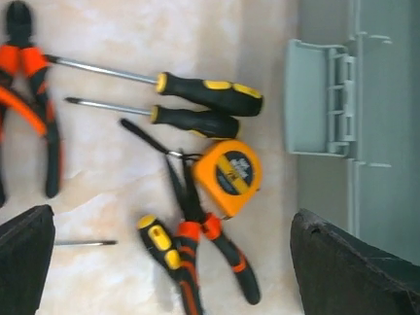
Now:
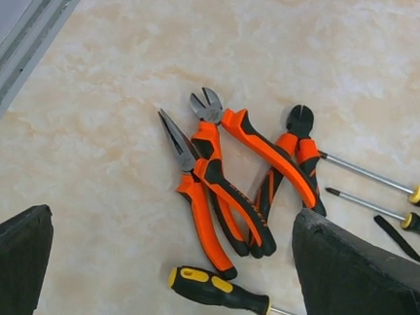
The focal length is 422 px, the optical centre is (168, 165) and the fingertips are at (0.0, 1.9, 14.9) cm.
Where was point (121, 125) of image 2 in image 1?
out of view
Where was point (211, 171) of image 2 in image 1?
out of view
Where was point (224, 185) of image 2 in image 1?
out of view
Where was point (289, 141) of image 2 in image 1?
[8, 54]
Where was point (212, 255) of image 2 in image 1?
out of view
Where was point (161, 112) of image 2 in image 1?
out of view
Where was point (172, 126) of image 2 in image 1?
out of view
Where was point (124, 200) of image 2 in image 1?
out of view
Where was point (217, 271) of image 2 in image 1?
out of view
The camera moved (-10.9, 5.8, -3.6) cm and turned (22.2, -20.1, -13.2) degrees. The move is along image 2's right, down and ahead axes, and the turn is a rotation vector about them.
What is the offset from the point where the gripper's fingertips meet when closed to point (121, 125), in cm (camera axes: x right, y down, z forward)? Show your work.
In image 1: out of view, so can't triangulate
Estimated depth ~ 40.5 cm
Right of the camera = (x - centre x) * depth / focal length = (121 - 168) * 40.5 / 422 = -4.5 cm
Down from the camera = (y - centre y) * depth / focal length = (125 - 165) * 40.5 / 422 = -3.8 cm
Offset = (right, down, depth) - fingertips = (-4.5, -3.8, 40.5) - (0.0, 1.9, 14.9) = (-4.5, -5.7, 25.6) cm
Would the fingertips close on that exact spot? no
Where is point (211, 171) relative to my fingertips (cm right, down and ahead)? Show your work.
In image 1: out of view, so can't triangulate
Estimated depth ~ 34.8 cm
Right of the camera = (x - centre x) * depth / focal length = (211 - 168) * 34.8 / 422 = 3.5 cm
Down from the camera = (y - centre y) * depth / focal length = (171 - 165) * 34.8 / 422 = 0.5 cm
Offset = (right, down, depth) - fingertips = (3.5, 0.5, 34.8) - (0.0, 1.9, 14.9) = (3.5, -1.4, 19.9) cm
Would the fingertips close on that exact spot? no
